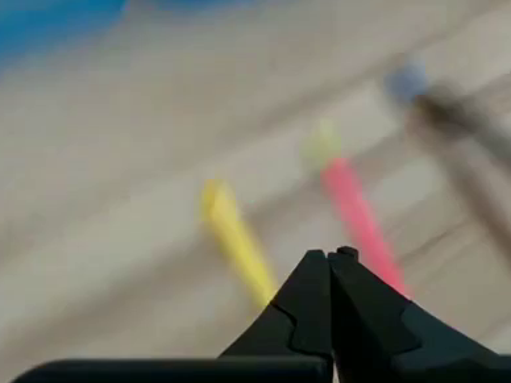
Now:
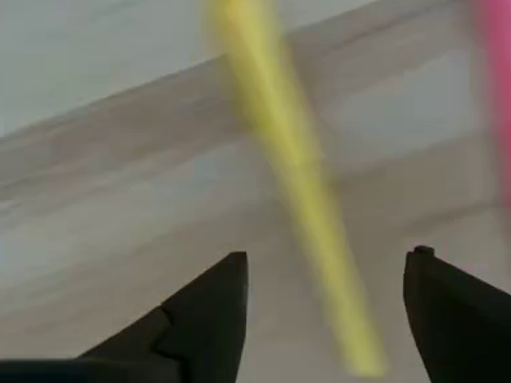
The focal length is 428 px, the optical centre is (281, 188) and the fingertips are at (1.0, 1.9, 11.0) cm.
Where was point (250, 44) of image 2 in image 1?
[224, 215]
